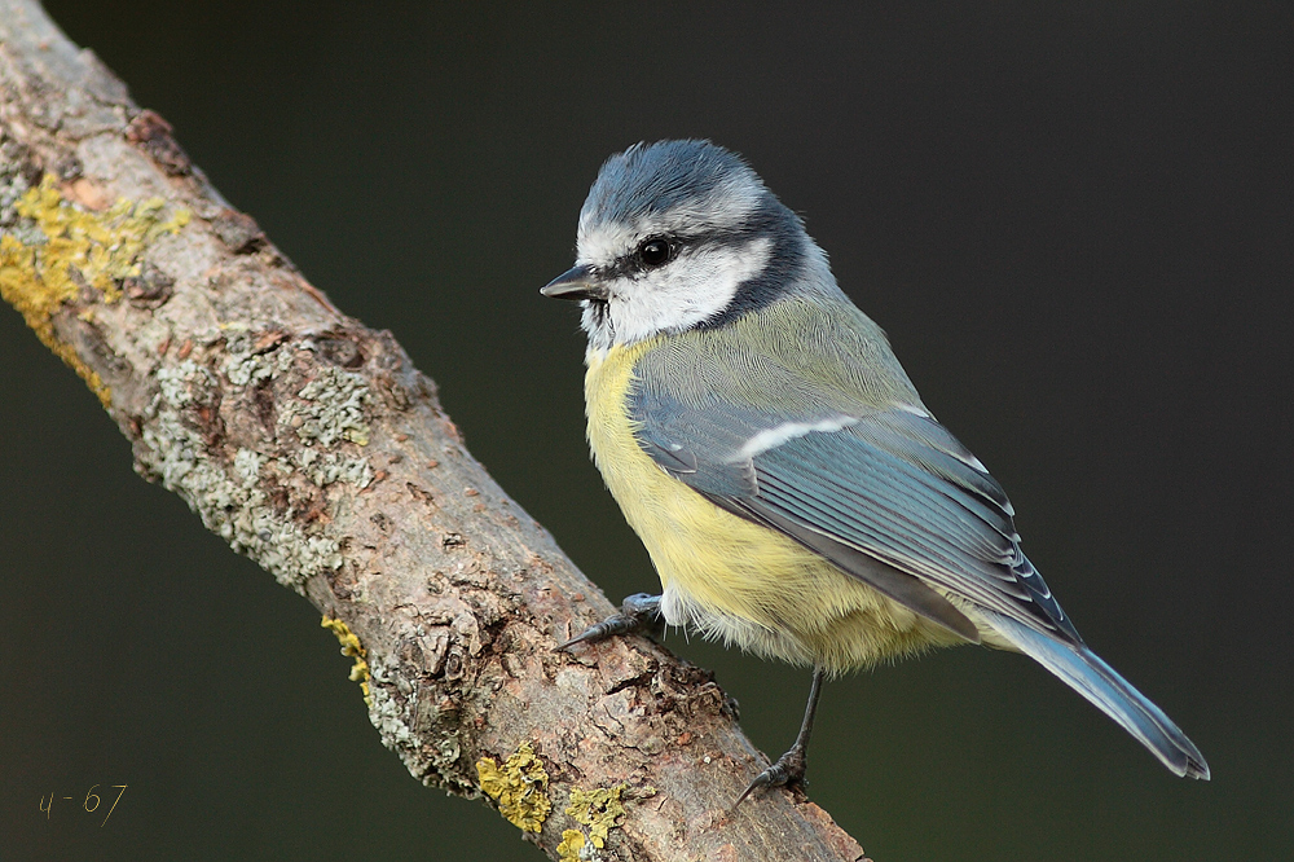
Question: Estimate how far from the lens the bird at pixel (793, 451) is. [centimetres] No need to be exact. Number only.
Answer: 22

